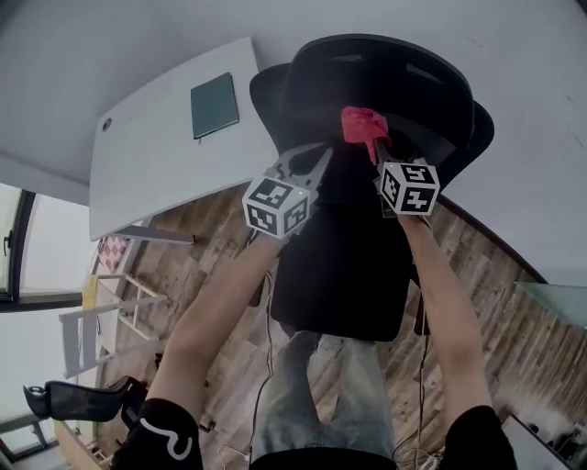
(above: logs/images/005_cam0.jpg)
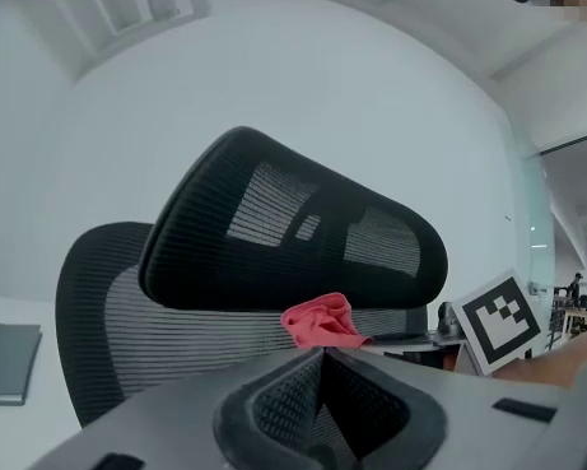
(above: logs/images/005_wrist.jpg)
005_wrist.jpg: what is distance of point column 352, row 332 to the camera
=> 0.186 metres.
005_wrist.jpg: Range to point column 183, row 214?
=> 0.099 metres.
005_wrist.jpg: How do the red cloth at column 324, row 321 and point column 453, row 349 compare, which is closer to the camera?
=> Point column 453, row 349.
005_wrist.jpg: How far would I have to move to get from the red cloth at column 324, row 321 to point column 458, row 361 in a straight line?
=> 0.131 metres.
